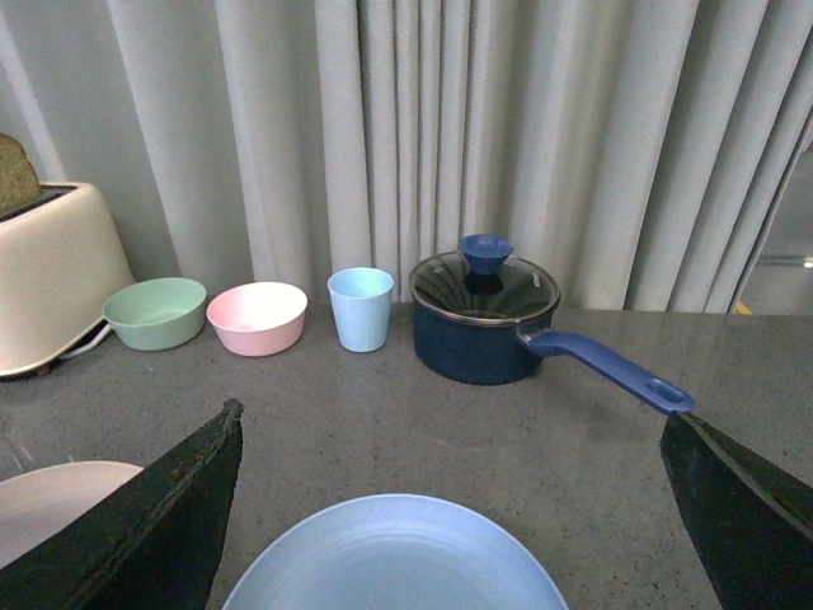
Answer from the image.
Query: Which side of centre, right or left, is the only one the long handle is absent from?
Result: left
Query: If this photo were printed across a two-page spread, which page would the long handle be on, left or right?
Result: right
